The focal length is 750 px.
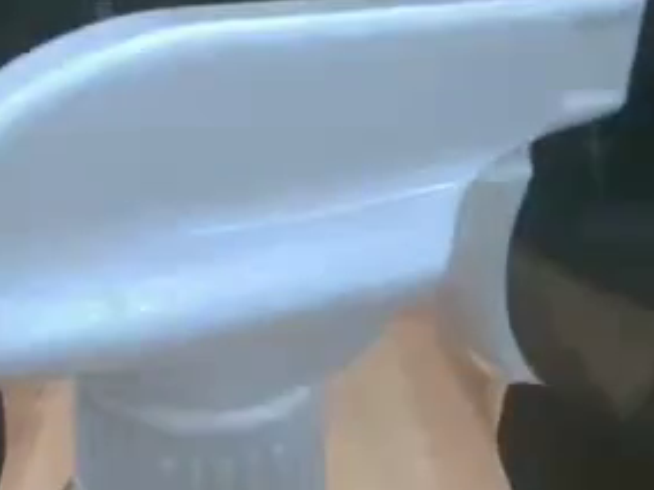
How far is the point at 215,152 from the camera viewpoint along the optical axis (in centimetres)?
8.5

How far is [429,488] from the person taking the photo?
0.412 m

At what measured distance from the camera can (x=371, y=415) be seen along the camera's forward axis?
18.21 inches

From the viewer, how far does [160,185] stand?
84 mm

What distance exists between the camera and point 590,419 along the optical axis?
0.099 meters

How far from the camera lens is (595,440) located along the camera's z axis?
9.3cm

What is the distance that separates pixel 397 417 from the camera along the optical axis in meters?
0.466

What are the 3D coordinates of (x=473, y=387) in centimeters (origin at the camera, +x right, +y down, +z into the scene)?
(9.1, 9.3, 50.5)

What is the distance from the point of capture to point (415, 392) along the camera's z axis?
49.1 centimetres

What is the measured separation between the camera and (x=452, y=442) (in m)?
0.450
